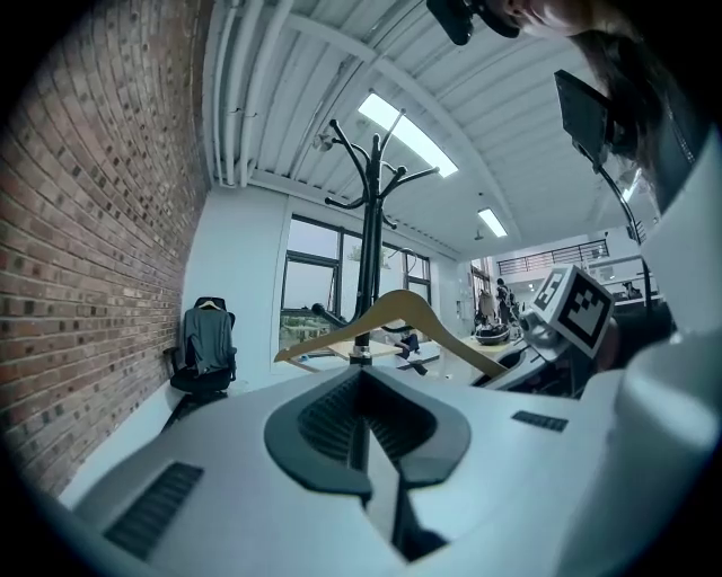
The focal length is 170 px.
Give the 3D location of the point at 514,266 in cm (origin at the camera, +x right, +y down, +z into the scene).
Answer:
(434.7, -57.1, 381.3)

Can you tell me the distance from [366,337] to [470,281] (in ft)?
16.562

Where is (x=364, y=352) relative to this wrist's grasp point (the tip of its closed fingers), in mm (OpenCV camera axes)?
(1, 85, 235)

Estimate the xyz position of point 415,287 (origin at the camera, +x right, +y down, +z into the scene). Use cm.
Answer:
(133.5, 2.9, 401.2)

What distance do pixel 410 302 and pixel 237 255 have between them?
222.8 cm

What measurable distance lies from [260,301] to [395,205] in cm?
263.7

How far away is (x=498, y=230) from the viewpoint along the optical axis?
2.613 metres

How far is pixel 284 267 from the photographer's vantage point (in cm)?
236.0

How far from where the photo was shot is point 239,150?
4.689 ft

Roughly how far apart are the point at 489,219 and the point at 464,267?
7.440ft

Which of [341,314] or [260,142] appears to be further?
[341,314]

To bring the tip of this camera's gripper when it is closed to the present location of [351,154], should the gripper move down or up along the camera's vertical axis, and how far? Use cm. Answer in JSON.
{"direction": "up", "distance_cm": 41.5}

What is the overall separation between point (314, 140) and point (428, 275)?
3991 millimetres

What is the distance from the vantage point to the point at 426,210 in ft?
9.457

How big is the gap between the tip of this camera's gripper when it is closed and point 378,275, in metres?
0.292

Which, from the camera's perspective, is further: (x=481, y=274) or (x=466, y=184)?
(x=481, y=274)

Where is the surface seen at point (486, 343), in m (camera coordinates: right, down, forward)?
(1.195, 0.537, 1.355)

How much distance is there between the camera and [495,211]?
2.553 meters

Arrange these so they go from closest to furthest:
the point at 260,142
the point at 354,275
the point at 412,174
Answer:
the point at 260,142 → the point at 412,174 → the point at 354,275

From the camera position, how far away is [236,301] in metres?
1.724

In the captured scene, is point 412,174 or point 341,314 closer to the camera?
point 412,174

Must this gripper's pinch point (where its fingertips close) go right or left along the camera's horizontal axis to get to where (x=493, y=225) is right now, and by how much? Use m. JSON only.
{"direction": "right", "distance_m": 2.363}

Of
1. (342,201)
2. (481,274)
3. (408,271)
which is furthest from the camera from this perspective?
(481,274)

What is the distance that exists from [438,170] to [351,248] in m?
2.684

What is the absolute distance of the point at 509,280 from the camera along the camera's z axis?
3.934m

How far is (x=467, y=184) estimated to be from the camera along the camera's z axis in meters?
2.075

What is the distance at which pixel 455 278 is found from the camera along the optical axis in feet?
13.830
